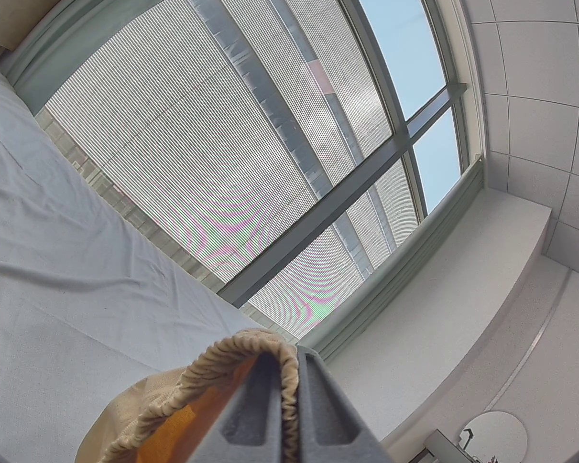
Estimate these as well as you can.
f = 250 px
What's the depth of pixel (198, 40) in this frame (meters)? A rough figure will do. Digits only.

0.9

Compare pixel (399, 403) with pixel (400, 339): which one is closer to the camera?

pixel (399, 403)

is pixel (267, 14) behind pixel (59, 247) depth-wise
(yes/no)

Yes.

